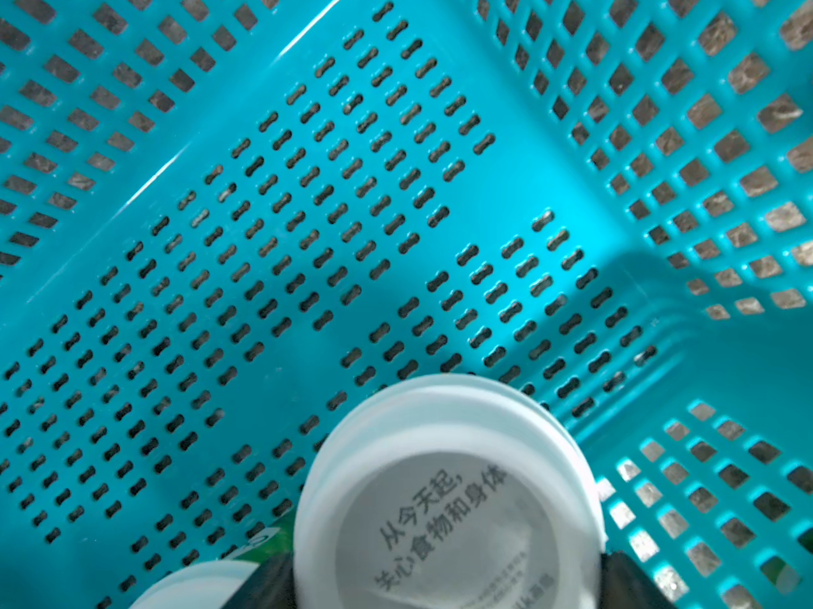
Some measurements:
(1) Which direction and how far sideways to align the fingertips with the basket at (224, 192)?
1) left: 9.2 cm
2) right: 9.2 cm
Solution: 1
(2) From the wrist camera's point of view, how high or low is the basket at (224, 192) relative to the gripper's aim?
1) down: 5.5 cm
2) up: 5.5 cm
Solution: 2
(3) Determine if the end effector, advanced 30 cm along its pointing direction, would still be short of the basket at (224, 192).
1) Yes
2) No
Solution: 2
